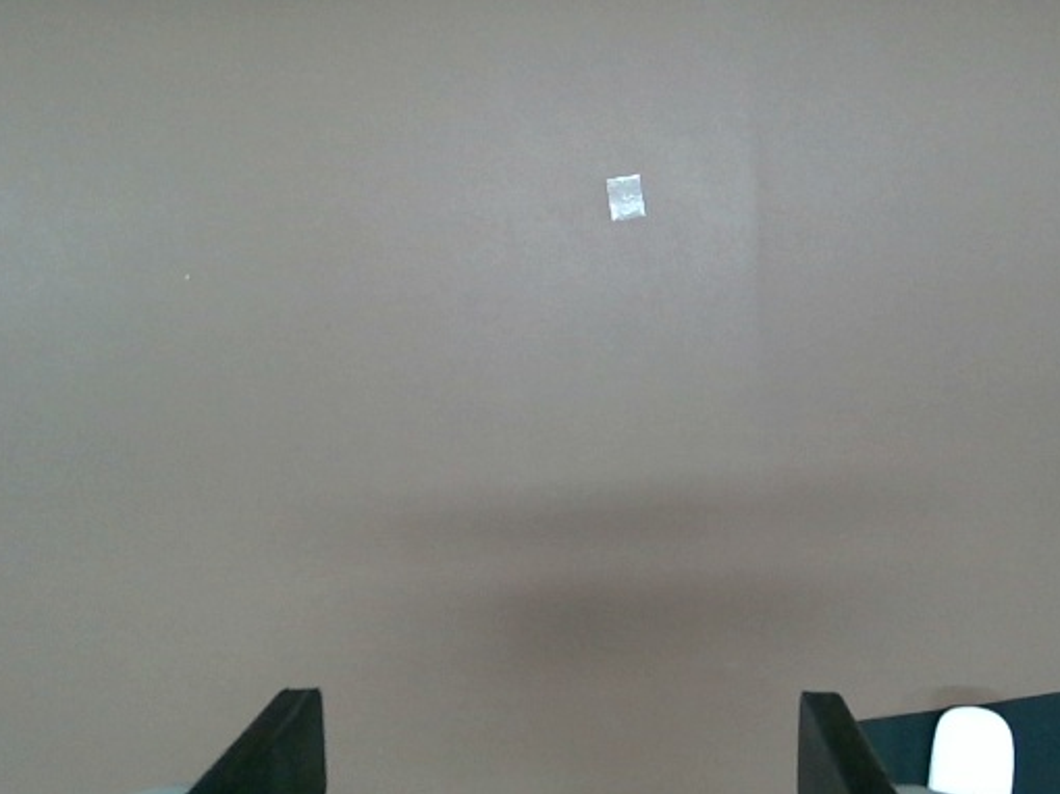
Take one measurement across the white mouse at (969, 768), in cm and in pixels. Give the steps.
Real span ≈ 5.9 cm
Edges: (932, 764), (1012, 774)
Apparent span = √((1012 − 932)² + (774 − 764)²) = 81 px
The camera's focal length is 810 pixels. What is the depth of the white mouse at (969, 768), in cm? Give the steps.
Distance = focal length × real span ÷ apparent span = 810 × 5.9 ÷ 81 = 59.0 cm
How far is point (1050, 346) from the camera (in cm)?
56.9
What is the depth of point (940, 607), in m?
0.595
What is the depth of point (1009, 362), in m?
0.571
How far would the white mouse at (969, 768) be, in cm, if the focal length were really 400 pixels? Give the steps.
Distance = focal length × real span ÷ apparent span = 400 × 5.9 ÷ 81 = 29.1 cm
